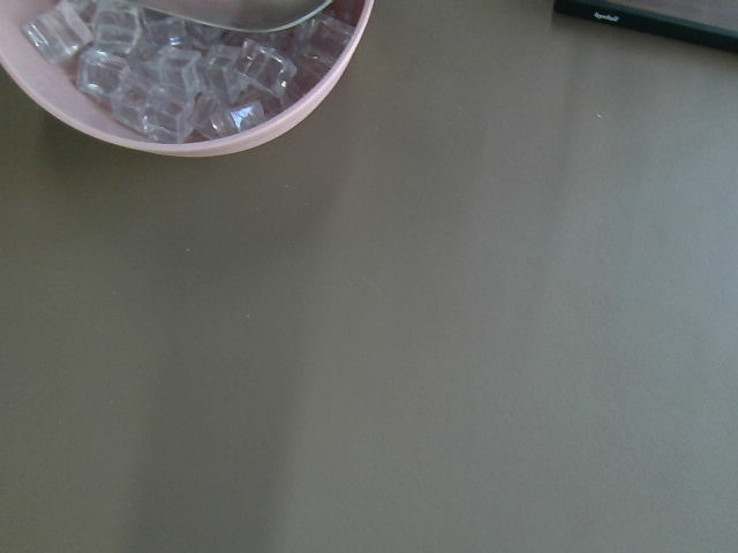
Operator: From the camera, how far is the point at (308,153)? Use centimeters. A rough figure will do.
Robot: Close to 36 cm.
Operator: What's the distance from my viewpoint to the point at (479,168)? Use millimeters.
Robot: The camera is 361 mm from the point at (479,168).
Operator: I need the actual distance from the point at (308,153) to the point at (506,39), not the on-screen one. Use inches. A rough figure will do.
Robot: Looks like 6 in.
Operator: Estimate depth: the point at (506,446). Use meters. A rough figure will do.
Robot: It's roughly 0.35 m from the lens.
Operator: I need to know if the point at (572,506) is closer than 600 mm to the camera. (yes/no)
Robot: yes
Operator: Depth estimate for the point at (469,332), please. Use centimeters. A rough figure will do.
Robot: Roughly 35 cm.
